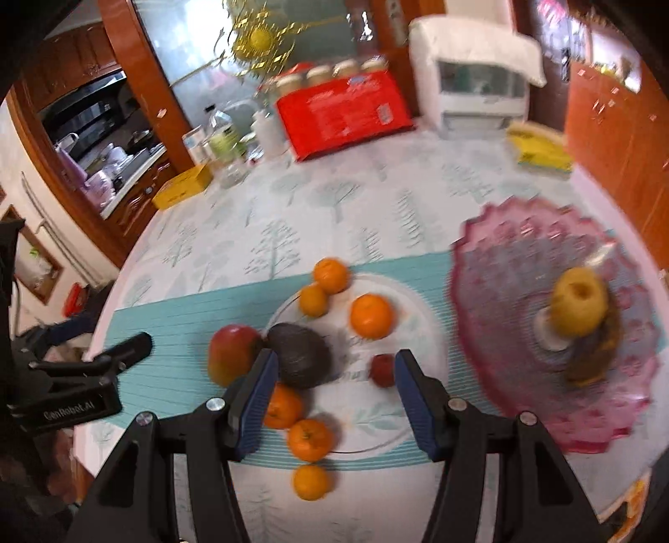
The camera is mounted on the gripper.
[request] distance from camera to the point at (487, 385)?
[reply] ~140 millimetres
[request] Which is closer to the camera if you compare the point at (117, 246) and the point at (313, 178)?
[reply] the point at (313, 178)
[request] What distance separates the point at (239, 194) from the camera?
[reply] ~505 millimetres
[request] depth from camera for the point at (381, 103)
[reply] ~450 millimetres
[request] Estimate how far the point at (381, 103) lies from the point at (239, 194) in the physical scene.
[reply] ~374 millimetres
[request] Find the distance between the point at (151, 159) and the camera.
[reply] ~1259 millimetres
